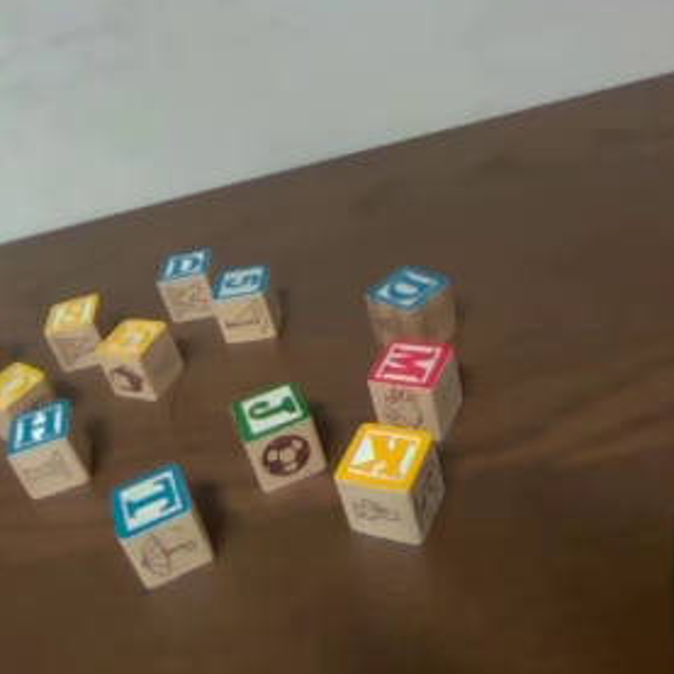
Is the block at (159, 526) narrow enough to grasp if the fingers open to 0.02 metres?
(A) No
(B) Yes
A

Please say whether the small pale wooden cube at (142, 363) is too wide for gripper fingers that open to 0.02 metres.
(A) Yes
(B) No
A

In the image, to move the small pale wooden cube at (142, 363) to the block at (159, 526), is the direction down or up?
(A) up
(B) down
B

